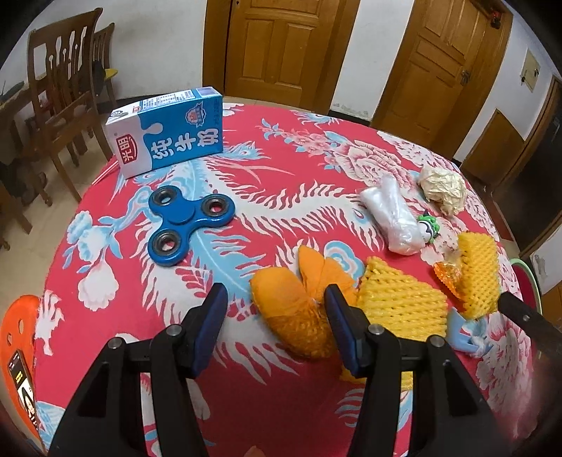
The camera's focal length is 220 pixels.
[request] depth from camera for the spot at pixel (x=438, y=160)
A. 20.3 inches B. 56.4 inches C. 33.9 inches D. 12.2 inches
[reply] D
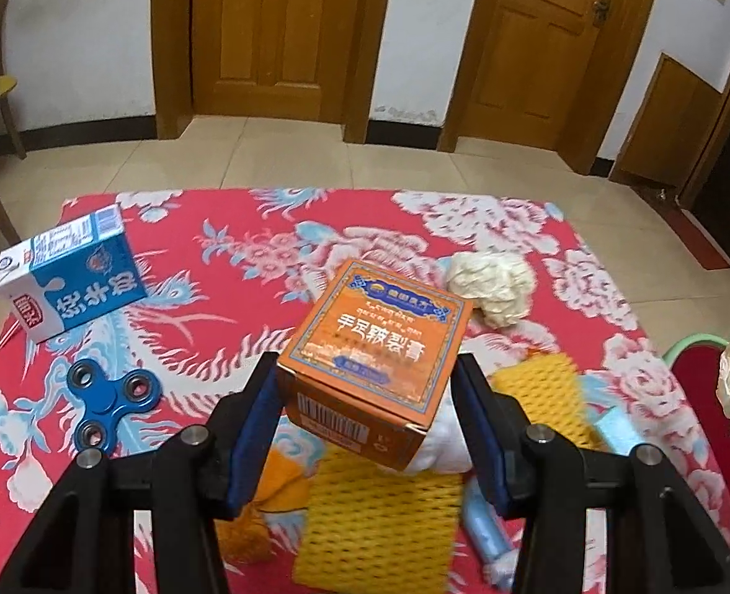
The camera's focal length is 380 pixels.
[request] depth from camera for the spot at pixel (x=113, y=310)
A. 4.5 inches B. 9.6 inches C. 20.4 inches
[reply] B
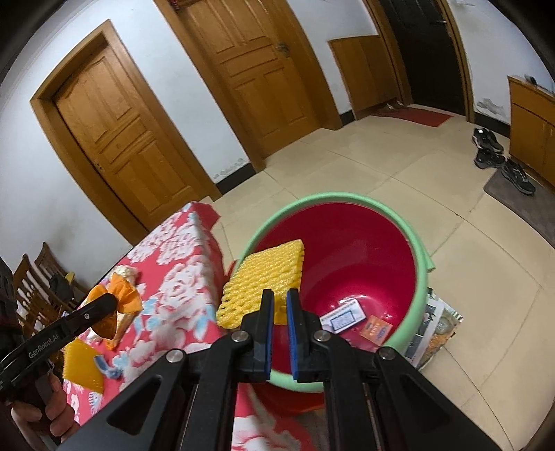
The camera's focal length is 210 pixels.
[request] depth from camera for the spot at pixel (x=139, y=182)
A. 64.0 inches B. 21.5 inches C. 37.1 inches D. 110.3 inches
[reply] A
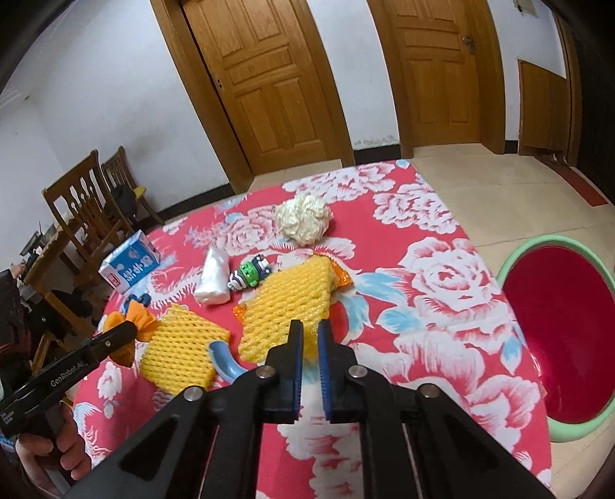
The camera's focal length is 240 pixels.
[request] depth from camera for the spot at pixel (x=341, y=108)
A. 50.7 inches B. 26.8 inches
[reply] A
